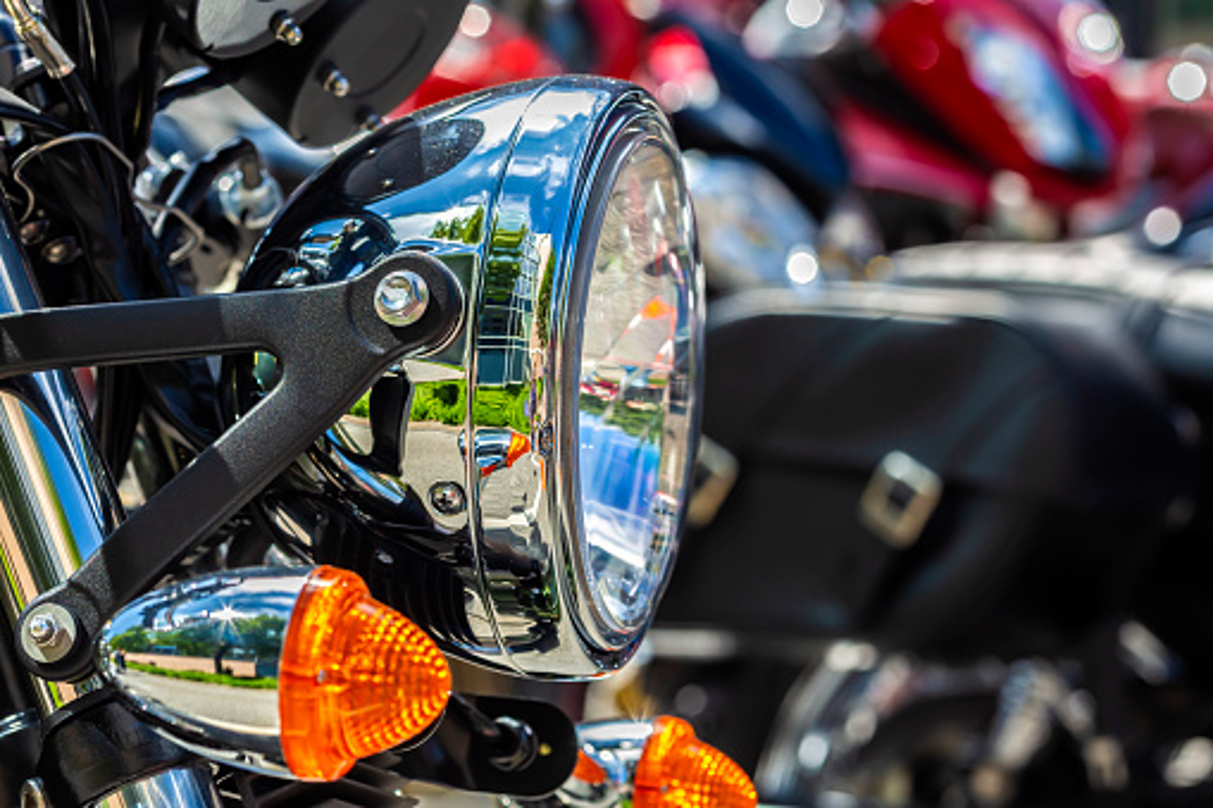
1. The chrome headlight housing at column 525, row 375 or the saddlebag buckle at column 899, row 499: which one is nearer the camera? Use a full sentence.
For the chrome headlight housing at column 525, row 375 versus the saddlebag buckle at column 899, row 499, closer to the camera is the chrome headlight housing.
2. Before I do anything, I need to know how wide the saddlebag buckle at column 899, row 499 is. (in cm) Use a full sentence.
The width across the saddlebag buckle at column 899, row 499 works out to 4.4 centimetres.
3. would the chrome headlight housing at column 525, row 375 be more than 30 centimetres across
No
